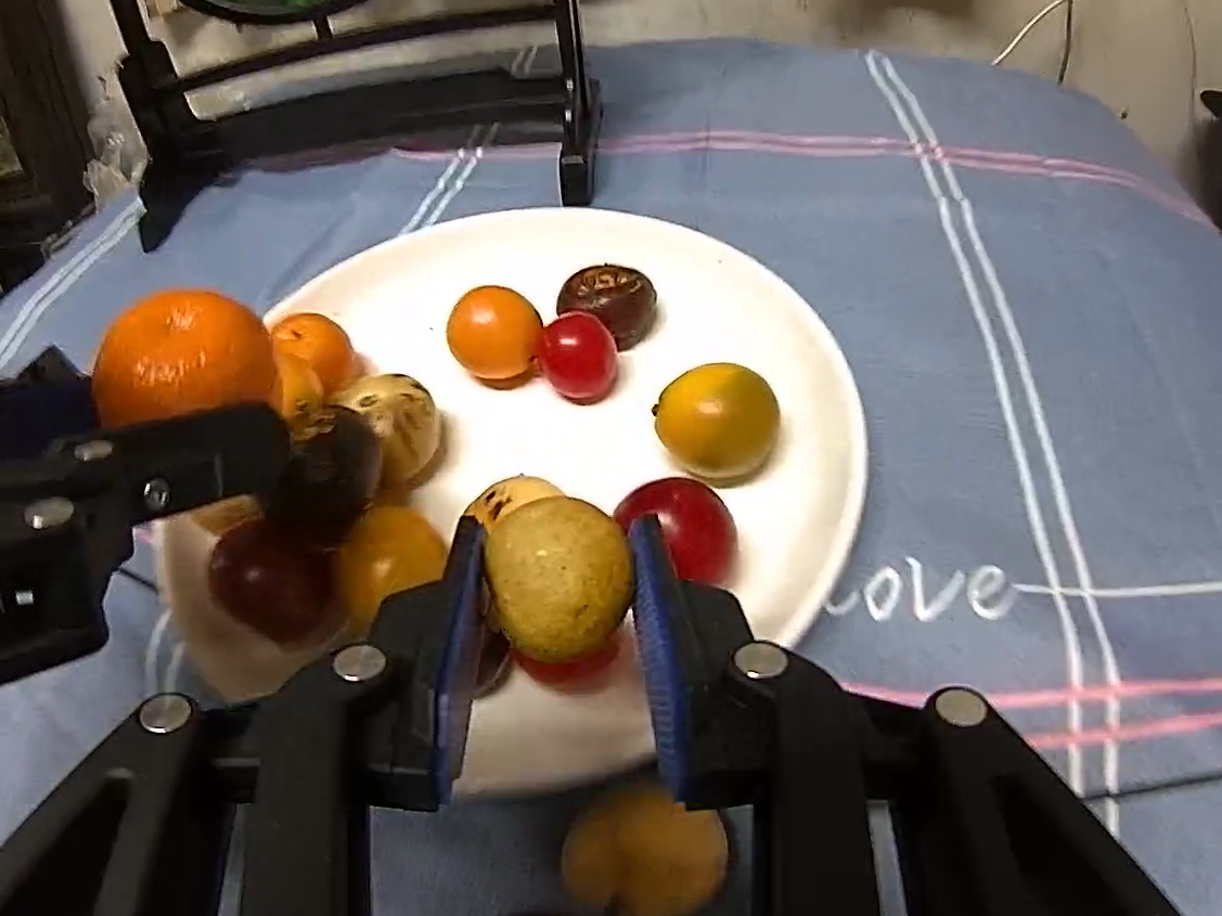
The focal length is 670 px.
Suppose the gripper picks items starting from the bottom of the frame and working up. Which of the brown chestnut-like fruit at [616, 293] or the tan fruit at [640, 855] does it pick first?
the tan fruit

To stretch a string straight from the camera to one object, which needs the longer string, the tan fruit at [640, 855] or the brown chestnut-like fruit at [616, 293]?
the brown chestnut-like fruit

